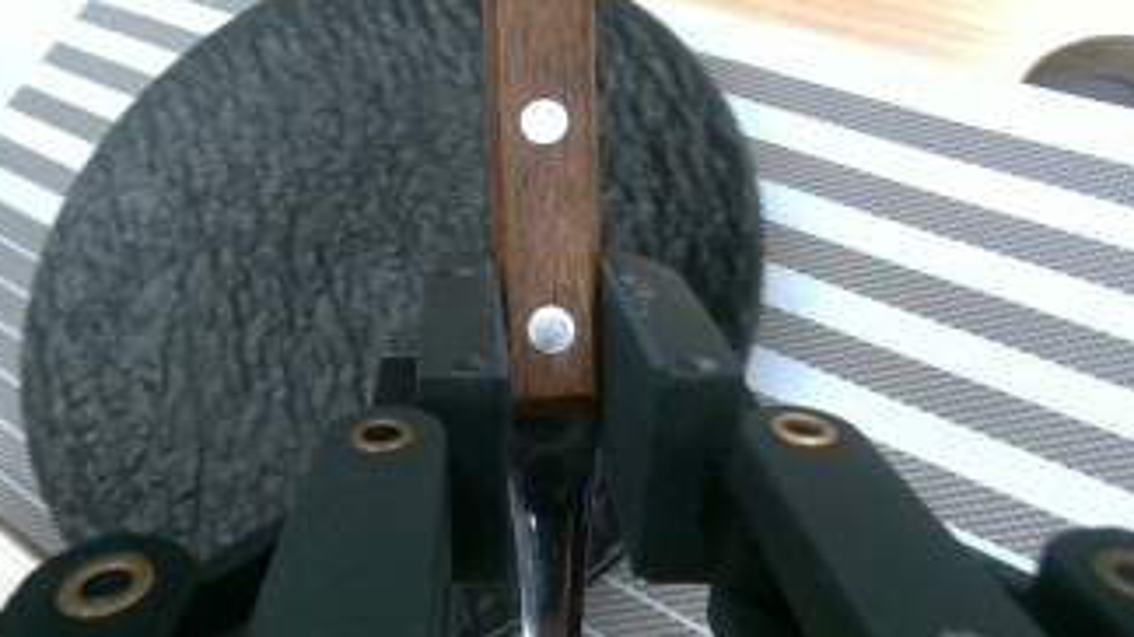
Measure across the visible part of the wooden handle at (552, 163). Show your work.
True span ~ 1.2 cm
Opposite edges: (491, 165), (592, 162)
Apparent span = sqrt((592 - 491)**2 + (165 - 162)**2) = 101 px
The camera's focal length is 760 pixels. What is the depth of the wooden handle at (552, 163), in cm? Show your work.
Distance = focal length * true span / apparent span = 760 * 1.2 / 101 = 9.0 cm
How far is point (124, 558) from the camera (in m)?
0.062
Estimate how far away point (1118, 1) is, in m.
0.223
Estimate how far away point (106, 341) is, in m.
0.223
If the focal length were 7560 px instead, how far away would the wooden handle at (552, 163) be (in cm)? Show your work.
Distance = focal length * true span / apparent span = 7560 * 1.2 / 101 = 89.8 cm
